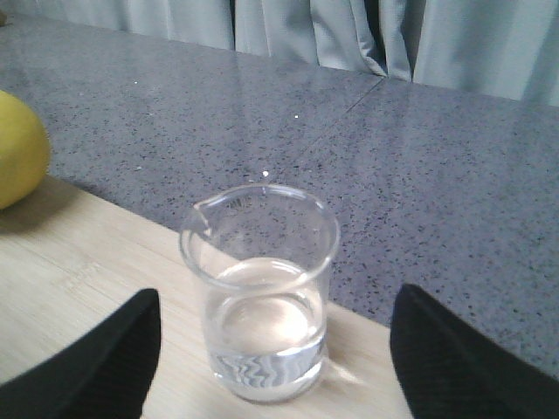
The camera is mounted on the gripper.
Question: With depth held fixed, what translation aligns the gripper with the lemon near [24, 141]? [m] Roughly is fine.
Answer: Left by 0.13 metres; up by 0.02 metres.

Question: What's the along-axis gap between the gripper tips and the lemon near [24, 141]? [m] Roughly is fine.
Answer: 0.11 metres.

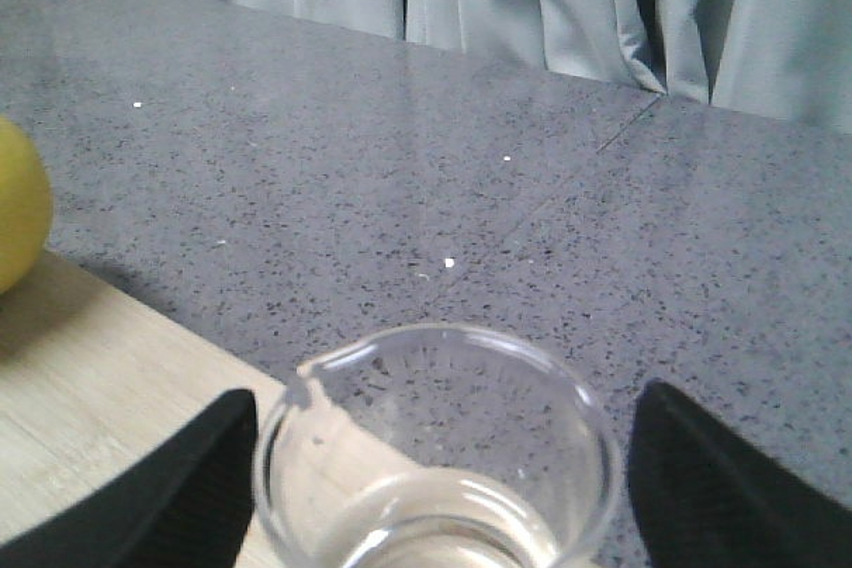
Question: With depth held fixed, what translation aligns the gripper with the lemon near [26, 201]? [m] Roughly is fine.
Answer: Left by 0.12 metres; up by 0.01 metres.

Question: What's the along-axis gap between the gripper tips and the lemon near [26, 201]? [m] Roughly is fine.
Answer: 0.09 metres.

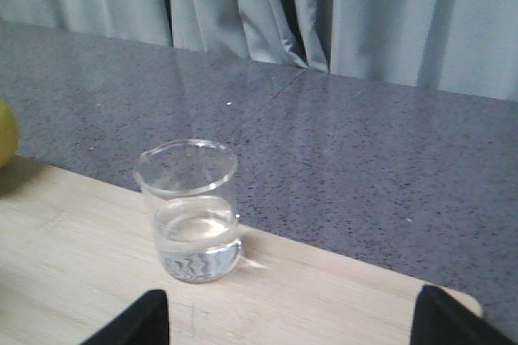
Question: With depth held fixed, what translation aligns the gripper with the lemon near [9, 128]? [m] Roughly is fine.
Answer: Left by 0.19 metres; up by 0.01 metres.

Question: What's the along-axis gap between the gripper tips and the lemon near [9, 128]? [m] Roughly is fine.
Answer: 0.20 metres.

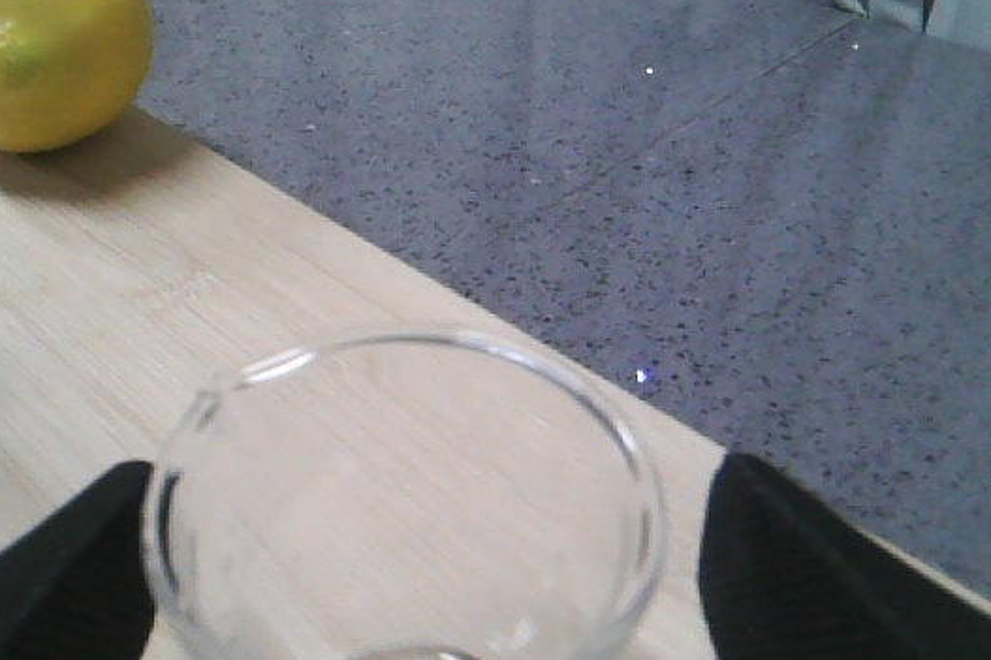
Question: With depth held fixed, what translation aligns the gripper with the lemon near [15, 8]? [m] Roughly is fine.
Answer: Left by 0.10 metres; up by 0.05 metres.

Question: What's the along-axis gap between the gripper tips and the lemon near [15, 8]? [m] Roughly is fine.
Answer: 0.13 metres.

